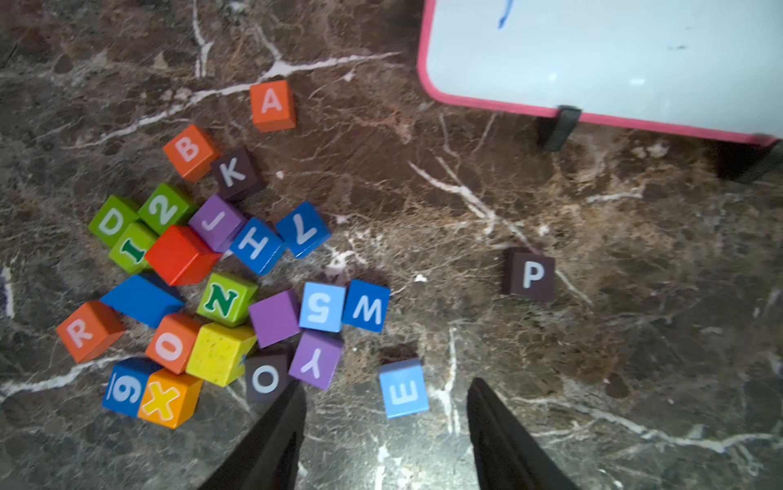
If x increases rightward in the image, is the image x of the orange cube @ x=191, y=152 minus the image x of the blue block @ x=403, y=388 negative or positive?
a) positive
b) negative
b
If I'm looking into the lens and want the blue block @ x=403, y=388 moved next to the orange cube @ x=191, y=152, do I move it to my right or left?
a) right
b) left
a
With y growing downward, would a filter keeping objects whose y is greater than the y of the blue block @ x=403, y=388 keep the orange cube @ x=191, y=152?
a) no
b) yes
a
